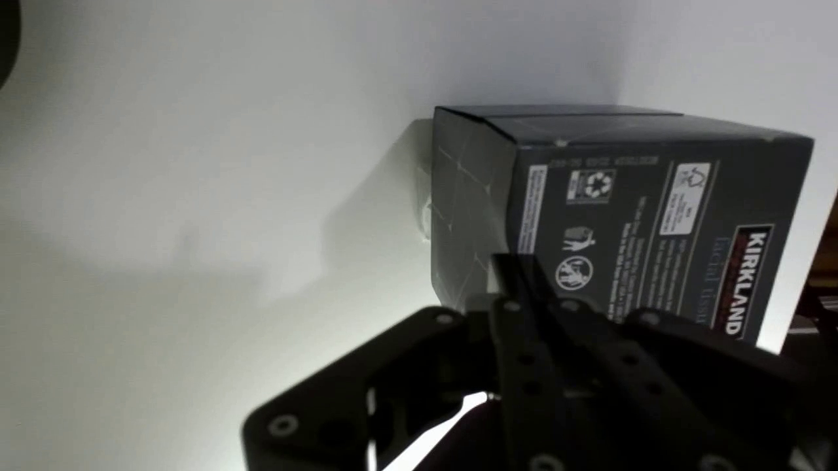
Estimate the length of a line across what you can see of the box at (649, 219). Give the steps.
True span: about 16.7 cm
Opposite edges: (431, 192), (786, 237)
Apparent span = sqrt((786 - 431)^2 + (237 - 192)^2) = 358 px
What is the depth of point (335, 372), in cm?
10.0
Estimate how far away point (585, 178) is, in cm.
16.5
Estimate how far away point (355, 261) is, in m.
0.34
